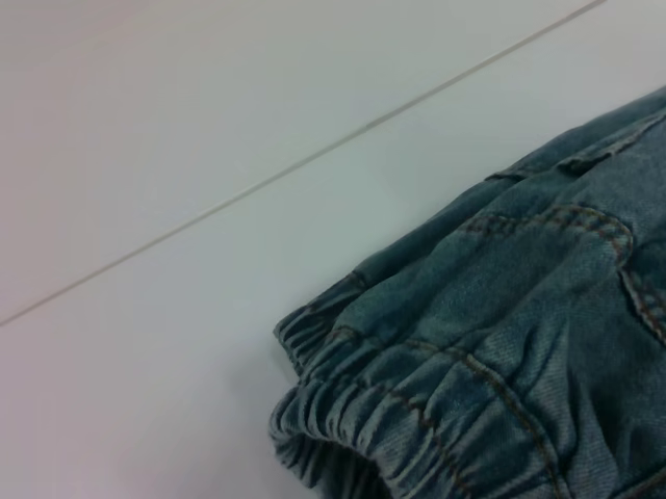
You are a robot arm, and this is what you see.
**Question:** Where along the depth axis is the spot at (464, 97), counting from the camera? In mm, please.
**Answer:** Approximately 348 mm

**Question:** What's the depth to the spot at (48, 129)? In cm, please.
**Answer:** Approximately 40.2 cm

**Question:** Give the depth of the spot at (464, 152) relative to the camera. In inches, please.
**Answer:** Approximately 12.7 in

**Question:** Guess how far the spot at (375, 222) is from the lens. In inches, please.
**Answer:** Approximately 12.0 in

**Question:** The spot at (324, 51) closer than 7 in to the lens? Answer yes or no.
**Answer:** No

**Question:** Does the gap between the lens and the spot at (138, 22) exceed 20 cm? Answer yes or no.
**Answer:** Yes

